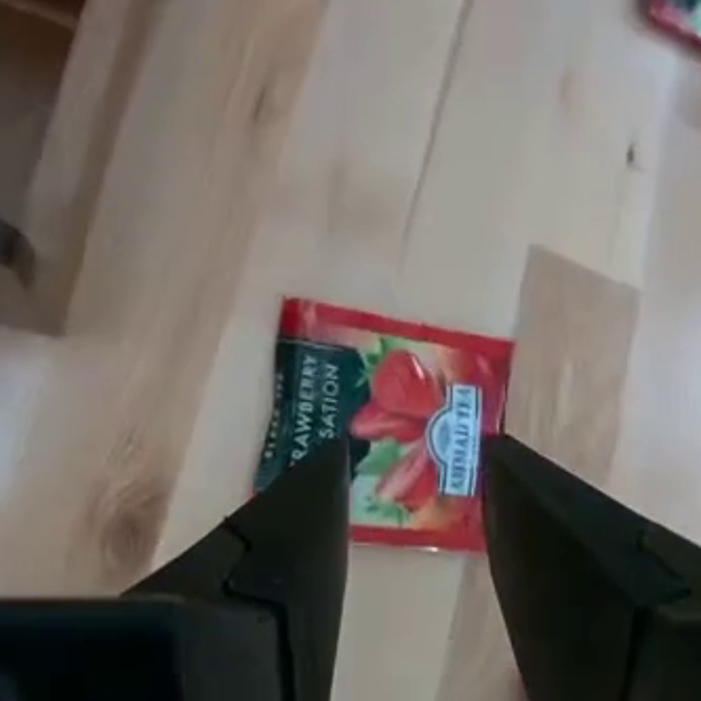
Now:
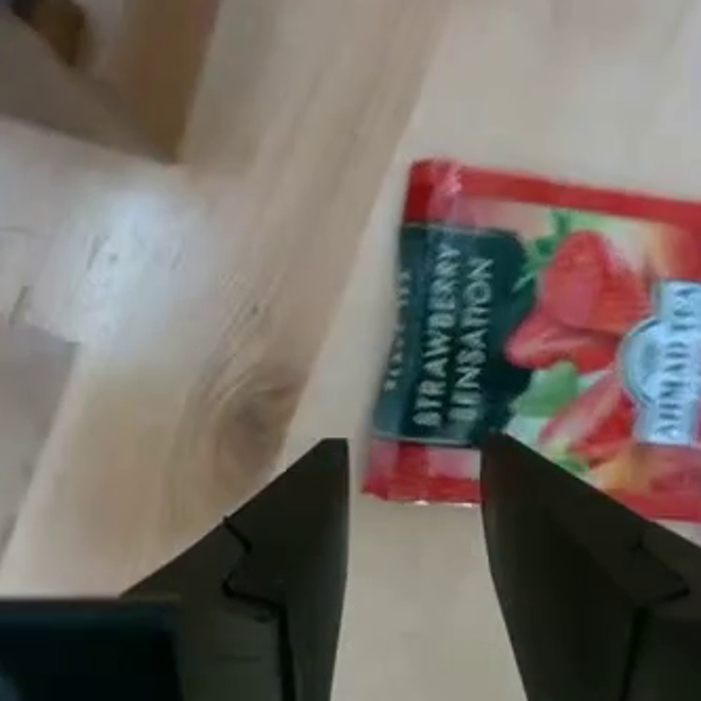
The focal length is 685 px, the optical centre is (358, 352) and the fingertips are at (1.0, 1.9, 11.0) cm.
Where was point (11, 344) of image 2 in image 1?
out of view
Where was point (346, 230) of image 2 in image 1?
[193, 381]
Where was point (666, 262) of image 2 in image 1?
[451, 371]
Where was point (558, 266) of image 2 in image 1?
[383, 372]
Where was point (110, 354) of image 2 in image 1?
[10, 488]
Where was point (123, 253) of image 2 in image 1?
[21, 407]
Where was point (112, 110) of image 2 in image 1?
[35, 309]
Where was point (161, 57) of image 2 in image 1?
[61, 267]
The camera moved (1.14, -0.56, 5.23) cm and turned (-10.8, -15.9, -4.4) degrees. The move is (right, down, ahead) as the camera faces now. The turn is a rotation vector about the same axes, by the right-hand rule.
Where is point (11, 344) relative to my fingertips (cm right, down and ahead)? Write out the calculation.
In image 1: out of view, so can't triangulate
Depth by eye ≈ 13.0 cm
Right of the camera = (x − centre x) × depth / focal length = (11 − 358) × 13.0 / 685 = -6.6 cm
Down from the camera = (y − centre y) × depth / focal length = (344 − 352) × 13.0 / 685 = -0.2 cm
Offset = (right, down, depth) − fingertips = (-6.6, -0.2, 13.0) − (1.0, 1.9, 11.0) = (-7.6, -2.1, 2.0) cm
Would closing now pinch that exact spot? no
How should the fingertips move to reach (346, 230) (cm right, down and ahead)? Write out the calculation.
In image 1: (193, 381)
Lens distortion: small
Corrected for the turn = (193, 381) rotated by (10.8, 15.9, 4.4) degrees = (389, 246)
Shift in x = 389 − 346 = 43 px
Pixels from centre = 389 − 358 = 31 px
Depth = (focal length × move right − pixels from centre × move ahead) / shift = (685 × 1.14 − 31 × 5.23) / 43 = (780.9 − 162.13) / 43 = 618.77 / 43 = 14.4 cm
Right of the camera = (x − centre x) × depth / focal length = (346 − 358) × 14.4 / 685 = -0.3 cm
Down from the camera = (y − centre y) × depth / focal length = (230 − 352) × 14.4 / 685 = -2.6 cm
Offset = (right, down, depth) − fingertips = (-0.3, -2.6, 14.4) − (1.0, 1.9, 11.0) = (-1.3, -4.5, 3.4) cm
Would closing now pinch that exact spot? no
